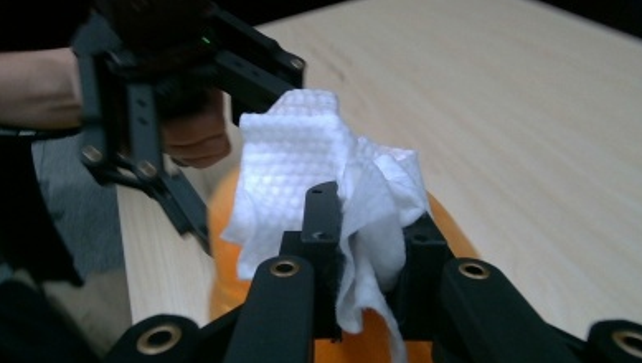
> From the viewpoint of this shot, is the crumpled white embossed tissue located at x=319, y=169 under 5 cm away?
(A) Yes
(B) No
(B) No
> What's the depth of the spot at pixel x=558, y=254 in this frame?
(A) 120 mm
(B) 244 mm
(B) 244 mm
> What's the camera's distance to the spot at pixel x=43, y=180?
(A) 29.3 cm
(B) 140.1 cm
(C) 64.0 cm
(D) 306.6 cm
(B) 140.1 cm
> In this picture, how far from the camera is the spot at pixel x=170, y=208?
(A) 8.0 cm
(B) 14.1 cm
(B) 14.1 cm
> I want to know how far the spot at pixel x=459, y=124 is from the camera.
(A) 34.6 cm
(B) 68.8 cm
(A) 34.6 cm
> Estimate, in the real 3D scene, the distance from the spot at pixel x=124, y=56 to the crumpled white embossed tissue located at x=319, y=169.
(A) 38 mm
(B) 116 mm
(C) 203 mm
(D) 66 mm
(B) 116 mm
